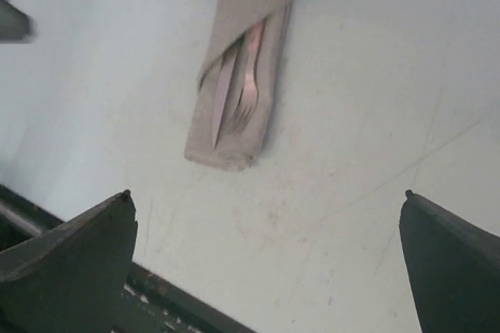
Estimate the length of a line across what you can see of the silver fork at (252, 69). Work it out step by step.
Physical size ≈ 12.7 cm
Edges: (239, 130), (263, 20)
Size in the image = √((263 - 239)² + (130 - 20)²) = 113 px
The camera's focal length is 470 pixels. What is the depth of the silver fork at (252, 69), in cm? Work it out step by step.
Depth = focal length × physical size / size in the image = 470 × 12.7 / 113 = 52.8 cm
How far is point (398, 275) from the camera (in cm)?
41.0
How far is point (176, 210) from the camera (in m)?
0.512
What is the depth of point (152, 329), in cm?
48.2
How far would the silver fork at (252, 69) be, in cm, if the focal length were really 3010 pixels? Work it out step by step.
Depth = focal length × physical size / size in the image = 3010 × 12.7 / 113 = 338.3 cm
